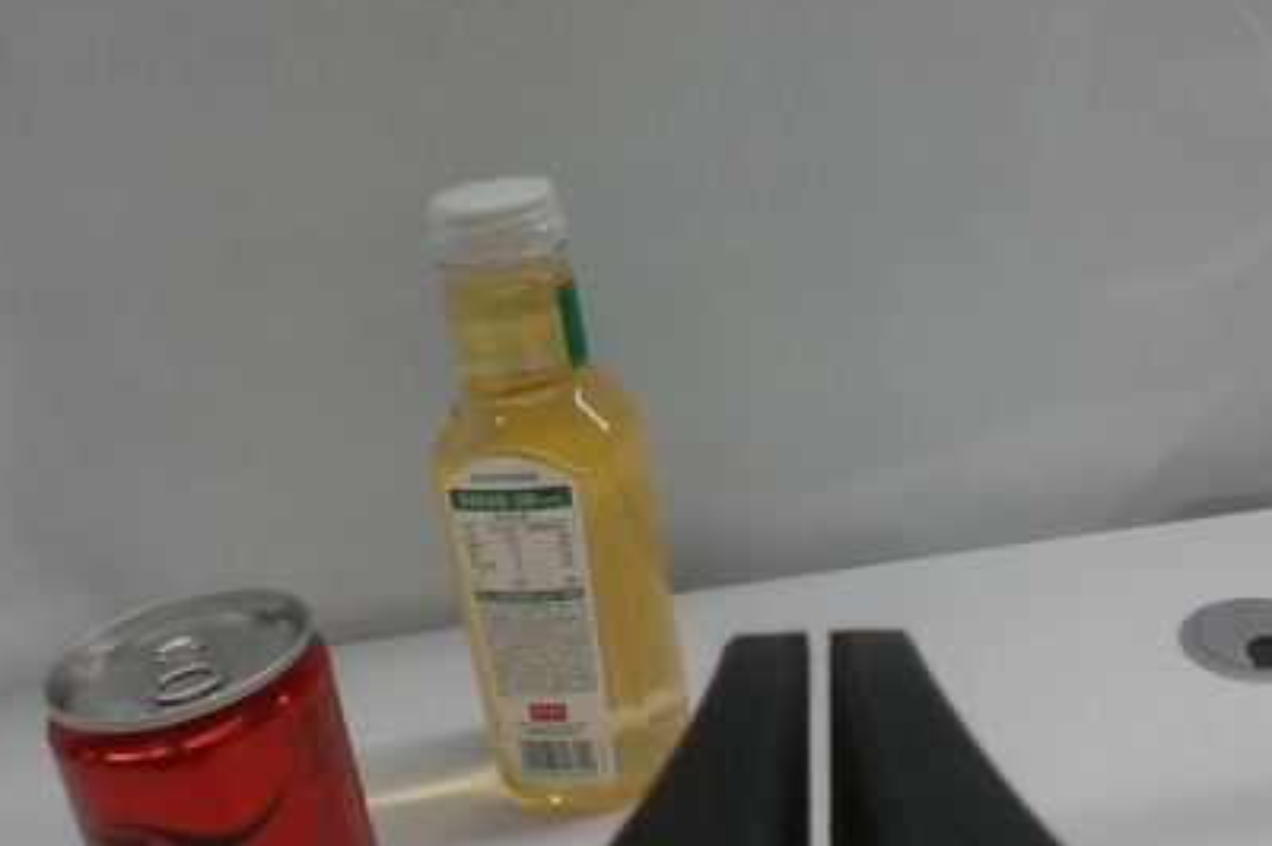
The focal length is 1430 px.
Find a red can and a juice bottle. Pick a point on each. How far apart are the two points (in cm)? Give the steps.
Red can: pixel (221, 768), depth ≈ 30.9 cm
Juice bottle: pixel (542, 510), depth ≈ 43.5 cm
Difference across the image ≈ 6.5 cm
Depth difference = 43.5 - 30.9 = 12.6 cm
Total distance = √(difference across the image² + depth difference²) = √(6.5² + 12.6²) = 14.2 cm
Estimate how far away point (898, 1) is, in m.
0.563
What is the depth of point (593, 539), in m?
0.442
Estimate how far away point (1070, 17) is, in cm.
57.8
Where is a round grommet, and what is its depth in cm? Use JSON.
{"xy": [1257, 637], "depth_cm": 52.4}
